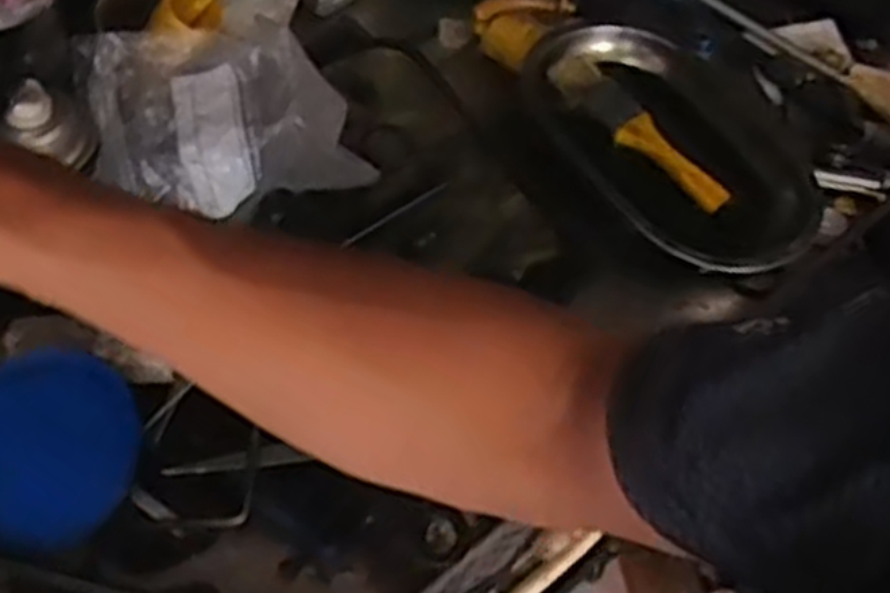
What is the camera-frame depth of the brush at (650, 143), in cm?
73.8
